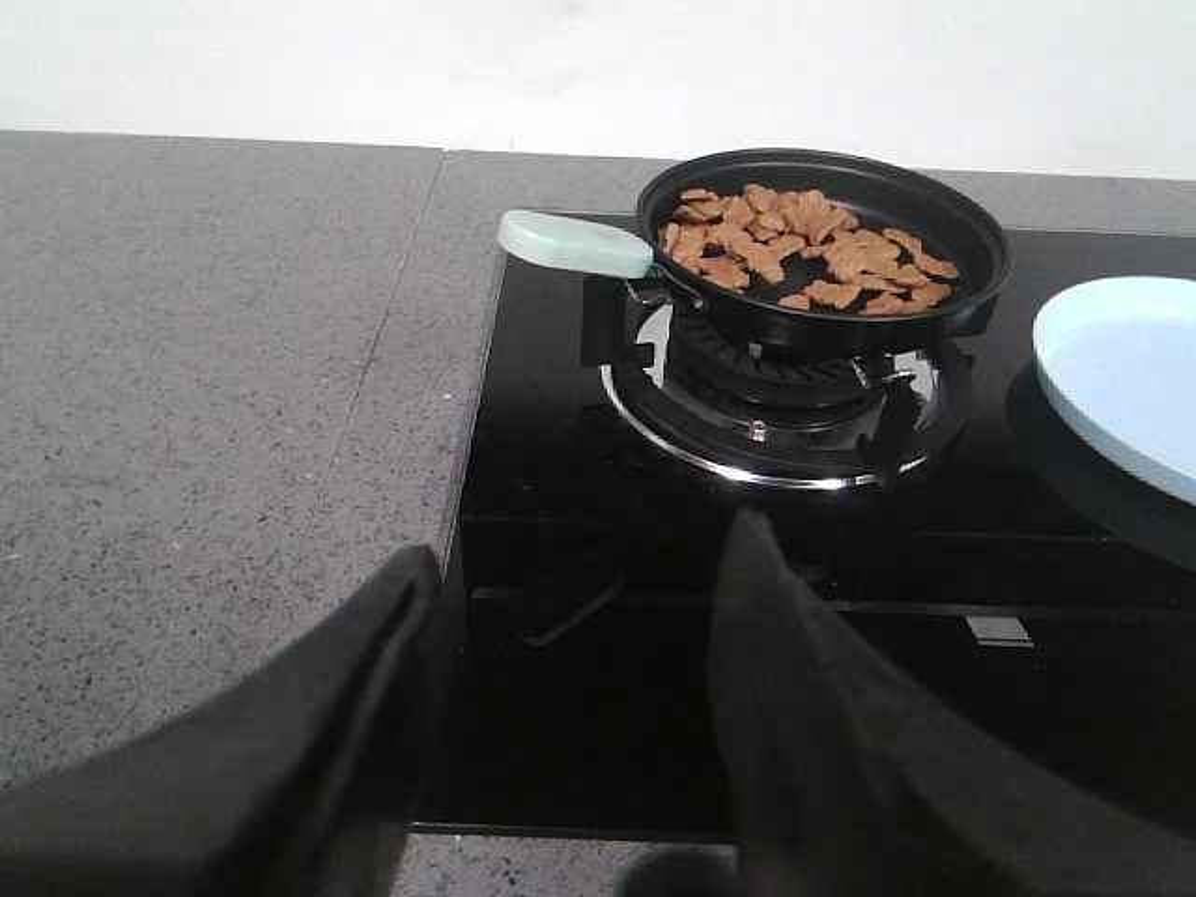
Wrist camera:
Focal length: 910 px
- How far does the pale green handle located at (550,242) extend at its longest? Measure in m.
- 0.061 metres.
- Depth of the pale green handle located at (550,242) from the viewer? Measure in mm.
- 323 millimetres.
